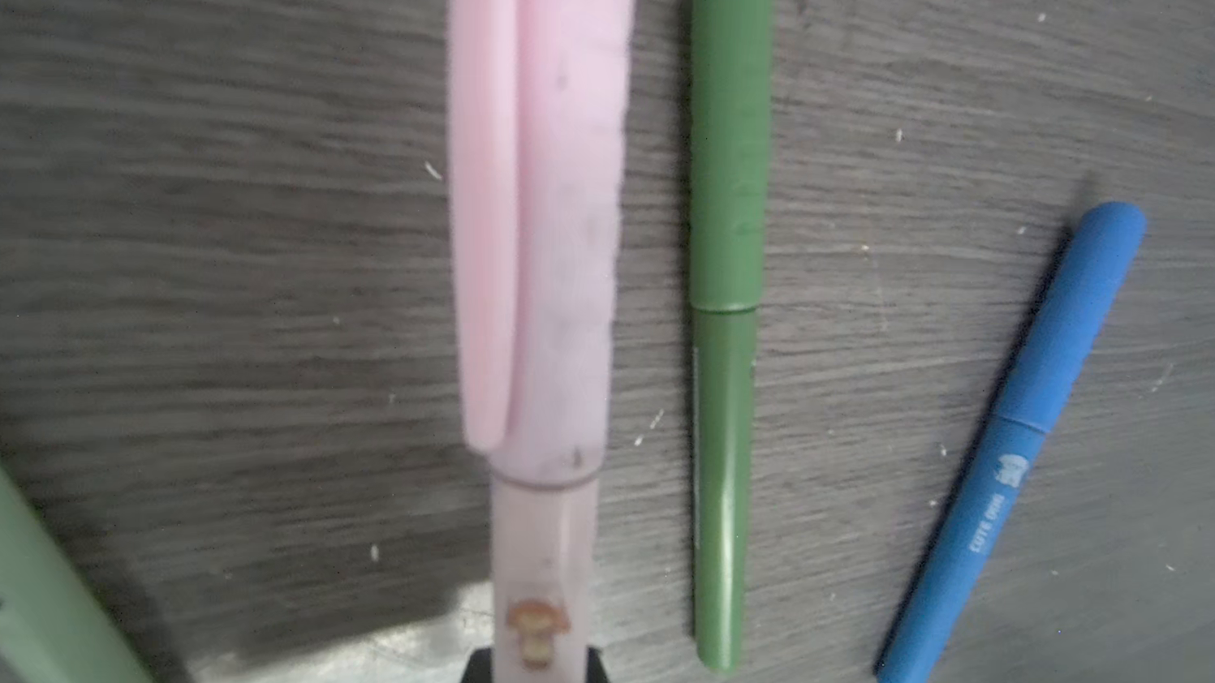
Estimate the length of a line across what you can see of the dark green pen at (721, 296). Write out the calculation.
Actual size ~ 1.3 cm
Endpoints: (689, 296), (759, 298)
Apparent size = sqrt((759 - 689)**2 + (298 - 296)**2) = 70 px
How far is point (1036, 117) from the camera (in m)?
0.135
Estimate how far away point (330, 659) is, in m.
0.100
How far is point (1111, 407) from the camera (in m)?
0.176
